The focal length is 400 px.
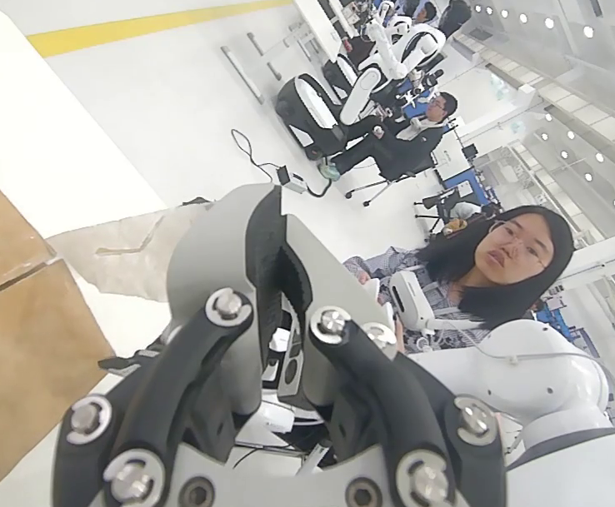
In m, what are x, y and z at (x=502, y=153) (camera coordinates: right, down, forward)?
(3.206, -1.635, 6.494)

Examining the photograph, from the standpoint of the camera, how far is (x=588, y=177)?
20.394 feet

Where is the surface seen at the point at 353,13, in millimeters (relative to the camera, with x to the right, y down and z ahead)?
(563, -2879, 4559)

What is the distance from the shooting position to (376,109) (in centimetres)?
327.2

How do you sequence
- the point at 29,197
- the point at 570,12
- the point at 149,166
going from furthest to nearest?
1. the point at 570,12
2. the point at 149,166
3. the point at 29,197

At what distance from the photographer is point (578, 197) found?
243.43 inches

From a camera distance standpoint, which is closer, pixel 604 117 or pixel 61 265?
pixel 61 265

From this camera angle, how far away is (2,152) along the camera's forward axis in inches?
21.02

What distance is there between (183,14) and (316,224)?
1.661m

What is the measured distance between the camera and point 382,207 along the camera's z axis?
4.639 m

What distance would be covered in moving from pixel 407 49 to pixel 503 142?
4530 mm

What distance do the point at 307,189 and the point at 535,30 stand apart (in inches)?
264.88

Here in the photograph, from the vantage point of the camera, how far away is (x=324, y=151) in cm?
315.6

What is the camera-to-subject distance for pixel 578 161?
6.296m

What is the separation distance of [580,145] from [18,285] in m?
7.652

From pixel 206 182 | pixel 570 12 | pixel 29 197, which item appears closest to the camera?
pixel 29 197

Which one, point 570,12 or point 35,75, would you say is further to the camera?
point 570,12

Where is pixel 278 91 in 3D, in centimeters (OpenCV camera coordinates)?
(-24.2, -137.5, 327.1)

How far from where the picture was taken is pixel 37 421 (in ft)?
1.031

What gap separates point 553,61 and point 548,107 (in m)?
1.334

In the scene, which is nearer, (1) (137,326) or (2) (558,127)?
(1) (137,326)

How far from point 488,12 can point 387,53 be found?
20.119ft

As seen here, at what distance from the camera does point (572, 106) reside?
6.372m
